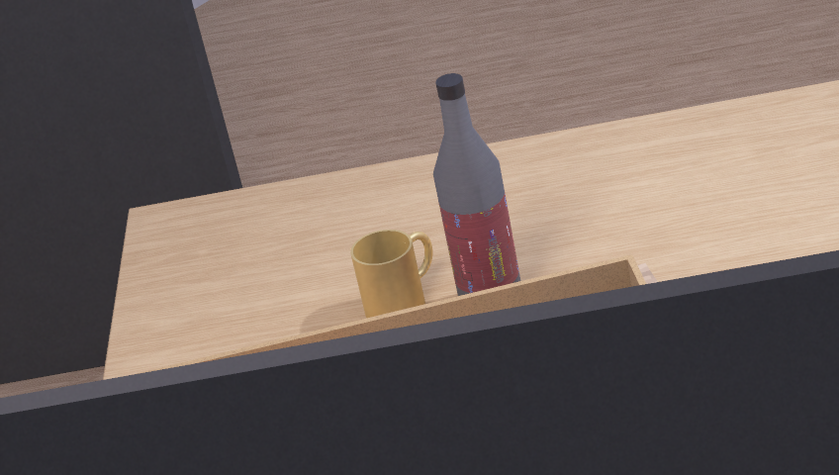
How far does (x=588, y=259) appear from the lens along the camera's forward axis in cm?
221.4

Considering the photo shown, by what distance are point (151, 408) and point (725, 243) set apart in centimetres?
106.2

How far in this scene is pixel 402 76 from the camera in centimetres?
413.4

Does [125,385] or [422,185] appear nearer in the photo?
[125,385]

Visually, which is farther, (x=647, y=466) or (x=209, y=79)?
(x=209, y=79)

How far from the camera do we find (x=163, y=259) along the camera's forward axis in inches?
93.91

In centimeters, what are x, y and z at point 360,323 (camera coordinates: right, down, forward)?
(-6.6, 9.5, 205.4)

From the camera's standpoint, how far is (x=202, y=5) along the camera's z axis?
4640 millimetres

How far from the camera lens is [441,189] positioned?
6.754ft

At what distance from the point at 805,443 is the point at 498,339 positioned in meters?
0.25

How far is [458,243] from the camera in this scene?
2.09 m

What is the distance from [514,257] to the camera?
212.6 cm

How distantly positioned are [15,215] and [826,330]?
7.114ft

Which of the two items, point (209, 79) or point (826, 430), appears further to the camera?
point (209, 79)

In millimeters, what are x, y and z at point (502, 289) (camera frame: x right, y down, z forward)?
(92, 58, 2059)

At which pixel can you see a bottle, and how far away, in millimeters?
[472, 199], 2050 millimeters

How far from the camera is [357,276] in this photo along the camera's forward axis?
84.91 inches

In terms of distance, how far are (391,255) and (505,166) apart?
0.959 ft
